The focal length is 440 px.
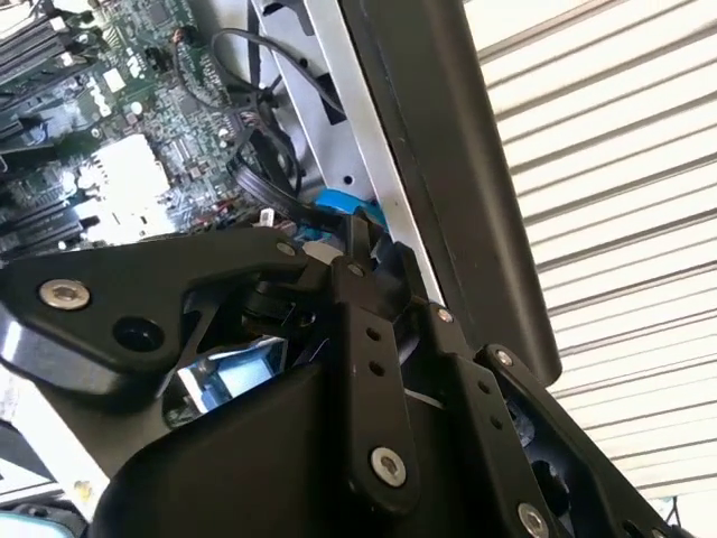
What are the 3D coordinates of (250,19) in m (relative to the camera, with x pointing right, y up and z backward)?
(-0.071, 0.165, -0.291)

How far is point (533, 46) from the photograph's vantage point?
11.58 inches

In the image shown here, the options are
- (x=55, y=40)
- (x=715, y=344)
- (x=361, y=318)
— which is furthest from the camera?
(x=715, y=344)

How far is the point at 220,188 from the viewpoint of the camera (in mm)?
332

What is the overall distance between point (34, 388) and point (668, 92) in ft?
1.213

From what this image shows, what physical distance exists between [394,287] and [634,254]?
0.284 metres

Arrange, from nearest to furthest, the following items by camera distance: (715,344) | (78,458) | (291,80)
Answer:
(78,458) → (291,80) → (715,344)

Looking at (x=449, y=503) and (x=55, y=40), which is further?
(x=55, y=40)

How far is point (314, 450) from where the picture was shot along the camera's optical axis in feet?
0.228

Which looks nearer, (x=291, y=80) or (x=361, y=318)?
(x=361, y=318)

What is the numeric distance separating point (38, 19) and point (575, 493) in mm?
396

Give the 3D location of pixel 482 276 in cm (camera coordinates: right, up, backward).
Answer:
(4.8, -0.3, -17.1)

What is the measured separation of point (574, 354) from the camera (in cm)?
37.2

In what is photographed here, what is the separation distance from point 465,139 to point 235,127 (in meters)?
0.208

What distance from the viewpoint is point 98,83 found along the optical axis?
317 mm

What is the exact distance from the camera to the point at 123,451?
63 mm

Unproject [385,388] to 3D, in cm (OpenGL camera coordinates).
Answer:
(0.5, -2.1, -7.9)

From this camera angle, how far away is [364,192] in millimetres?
238

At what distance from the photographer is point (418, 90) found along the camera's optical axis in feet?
0.496

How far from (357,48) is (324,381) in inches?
4.57

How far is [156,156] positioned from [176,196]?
3.2 cm

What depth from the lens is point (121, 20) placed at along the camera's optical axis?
30.0cm

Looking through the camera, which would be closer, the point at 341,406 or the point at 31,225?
the point at 341,406
